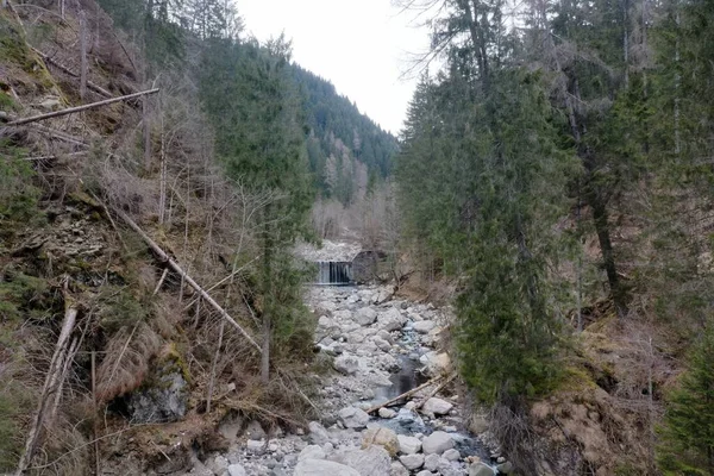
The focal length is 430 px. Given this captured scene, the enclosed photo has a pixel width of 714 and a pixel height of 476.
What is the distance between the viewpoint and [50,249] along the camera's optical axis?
24.4 ft

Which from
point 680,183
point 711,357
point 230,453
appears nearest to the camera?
point 711,357

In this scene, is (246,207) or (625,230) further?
(625,230)

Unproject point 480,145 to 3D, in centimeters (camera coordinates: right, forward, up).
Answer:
(214, 743, 160)

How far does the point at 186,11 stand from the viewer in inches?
822

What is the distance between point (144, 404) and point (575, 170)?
9.61 metres

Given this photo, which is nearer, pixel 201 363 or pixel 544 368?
pixel 544 368

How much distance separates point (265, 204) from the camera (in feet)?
32.1

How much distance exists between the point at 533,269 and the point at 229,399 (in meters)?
6.49

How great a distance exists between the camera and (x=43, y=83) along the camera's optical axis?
963cm

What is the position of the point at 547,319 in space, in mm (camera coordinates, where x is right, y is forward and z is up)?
(3332, 7457, -1422)

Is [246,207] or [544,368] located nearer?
[544,368]

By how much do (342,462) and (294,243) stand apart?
4.80 m

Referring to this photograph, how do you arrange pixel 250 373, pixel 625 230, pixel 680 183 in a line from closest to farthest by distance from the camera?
pixel 680 183 → pixel 250 373 → pixel 625 230

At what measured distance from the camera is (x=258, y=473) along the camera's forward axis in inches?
301

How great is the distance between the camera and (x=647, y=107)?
9.63 m

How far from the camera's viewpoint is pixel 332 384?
13.0m

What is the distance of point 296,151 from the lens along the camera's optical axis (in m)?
10.4

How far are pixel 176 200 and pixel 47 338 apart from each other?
5.66 metres

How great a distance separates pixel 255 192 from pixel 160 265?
2.63 m

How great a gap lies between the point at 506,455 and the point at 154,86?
12.0 meters

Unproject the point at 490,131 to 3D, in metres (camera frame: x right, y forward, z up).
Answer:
(2.34, 7.48, 1.86)

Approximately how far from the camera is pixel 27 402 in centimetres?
556
